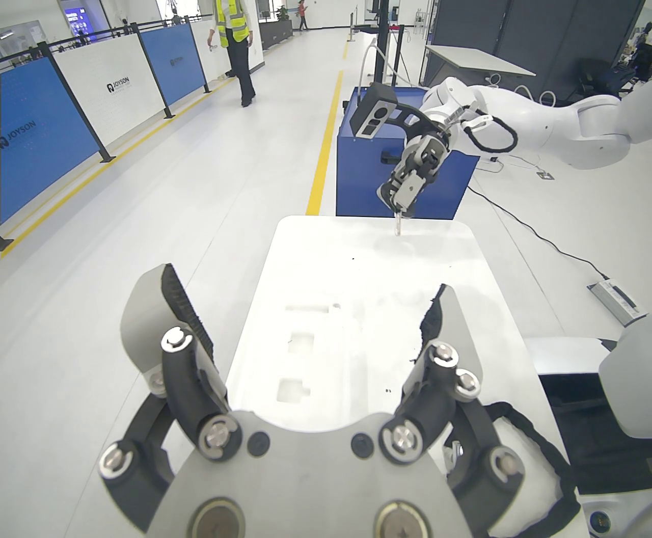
Depth estimate for pixel (167, 122), please. [feet] Leave out the unit.
11.3

Range to pixel (109, 88) in feet? Leave out the unit.
8.7

Can you see whether pixel (498, 53) or pixel (182, 210) is farther from the camera?
pixel (498, 53)

Which is closer: pixel (209, 35), pixel (268, 387)?
pixel (268, 387)

How far is it from pixel (381, 122) over to pixel (167, 122) in feet? Leave out the unit.
14.1

What is the distance between the camera and pixel (381, 122) in feet? Leave out the unit.
1.1

how far is it pixel (209, 35) to pixel (498, 53)
[feet] Leave out the unit.
15.8

